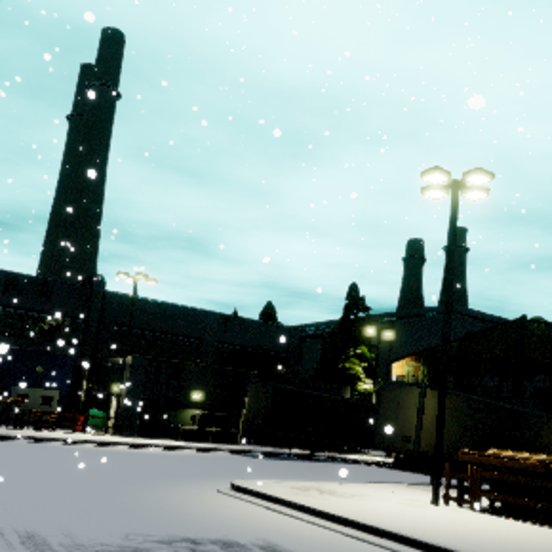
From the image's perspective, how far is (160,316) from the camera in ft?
156

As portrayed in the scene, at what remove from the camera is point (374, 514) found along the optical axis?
13829 mm

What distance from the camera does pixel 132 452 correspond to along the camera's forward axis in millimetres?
29701

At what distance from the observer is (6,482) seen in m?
15.9

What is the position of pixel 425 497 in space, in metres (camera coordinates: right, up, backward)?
(4.78, -7.12, -18.42)

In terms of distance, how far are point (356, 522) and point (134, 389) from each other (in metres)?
26.8

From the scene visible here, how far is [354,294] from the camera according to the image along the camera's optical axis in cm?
5134

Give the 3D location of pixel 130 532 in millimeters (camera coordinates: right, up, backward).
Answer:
(-2599, -4719, -10965)

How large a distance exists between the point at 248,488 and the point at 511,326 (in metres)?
27.5

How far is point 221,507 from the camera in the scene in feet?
48.5

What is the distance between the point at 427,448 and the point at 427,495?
432 cm

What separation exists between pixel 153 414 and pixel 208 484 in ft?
64.7

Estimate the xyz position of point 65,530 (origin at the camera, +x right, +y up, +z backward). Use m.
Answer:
(-3.65, -4.53, -10.70)

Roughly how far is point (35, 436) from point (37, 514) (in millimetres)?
19969

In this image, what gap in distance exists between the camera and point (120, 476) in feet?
63.1

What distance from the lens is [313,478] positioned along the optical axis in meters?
24.3

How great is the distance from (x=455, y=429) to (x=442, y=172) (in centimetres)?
1143

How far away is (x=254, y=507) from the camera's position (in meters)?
15.2
